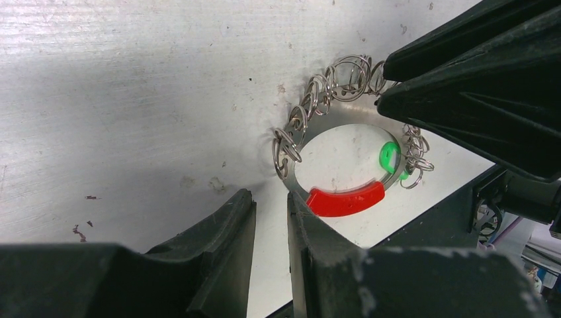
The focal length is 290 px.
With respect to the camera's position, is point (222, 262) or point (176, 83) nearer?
point (222, 262)

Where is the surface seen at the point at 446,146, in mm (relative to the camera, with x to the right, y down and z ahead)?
(174, -17, 294)

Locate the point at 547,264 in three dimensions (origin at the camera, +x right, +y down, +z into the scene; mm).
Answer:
(608, 229, 642)

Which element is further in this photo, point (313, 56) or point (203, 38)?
point (313, 56)

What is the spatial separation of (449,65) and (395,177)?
136 mm

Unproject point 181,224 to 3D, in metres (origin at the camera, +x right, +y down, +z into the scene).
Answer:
(-0.049, 0.031, 0.144)

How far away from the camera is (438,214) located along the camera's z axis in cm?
32.5

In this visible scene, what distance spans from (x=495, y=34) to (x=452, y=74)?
38 mm

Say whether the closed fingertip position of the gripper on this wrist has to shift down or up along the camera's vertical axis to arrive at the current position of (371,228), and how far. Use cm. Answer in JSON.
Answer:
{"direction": "down", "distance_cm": 4.0}

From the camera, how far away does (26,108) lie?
9.9 cm

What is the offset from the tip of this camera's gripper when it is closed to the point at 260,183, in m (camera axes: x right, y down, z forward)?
(-0.005, -0.005, 0.017)

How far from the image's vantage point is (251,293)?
0.184 meters

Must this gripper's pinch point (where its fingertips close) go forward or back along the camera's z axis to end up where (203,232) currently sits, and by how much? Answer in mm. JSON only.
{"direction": "back", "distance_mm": 62}

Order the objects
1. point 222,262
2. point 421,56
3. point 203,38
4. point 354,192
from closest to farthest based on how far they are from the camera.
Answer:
point 222,262 < point 203,38 < point 421,56 < point 354,192

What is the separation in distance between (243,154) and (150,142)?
4.8cm

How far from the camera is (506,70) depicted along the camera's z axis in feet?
0.356

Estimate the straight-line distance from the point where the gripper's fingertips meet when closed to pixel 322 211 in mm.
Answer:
65

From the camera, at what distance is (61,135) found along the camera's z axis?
4.19 inches

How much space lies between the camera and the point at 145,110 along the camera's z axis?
12.1 centimetres

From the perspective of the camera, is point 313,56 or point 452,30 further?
point 313,56

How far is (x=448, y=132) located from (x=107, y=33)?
15.4 centimetres

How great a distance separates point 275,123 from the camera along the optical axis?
6.36 inches

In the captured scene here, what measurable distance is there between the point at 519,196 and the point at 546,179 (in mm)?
341

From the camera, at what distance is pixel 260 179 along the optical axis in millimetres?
166

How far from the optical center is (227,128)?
0.476 ft

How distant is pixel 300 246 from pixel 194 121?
0.275 ft

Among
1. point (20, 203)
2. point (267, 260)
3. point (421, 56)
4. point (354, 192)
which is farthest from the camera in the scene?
point (354, 192)
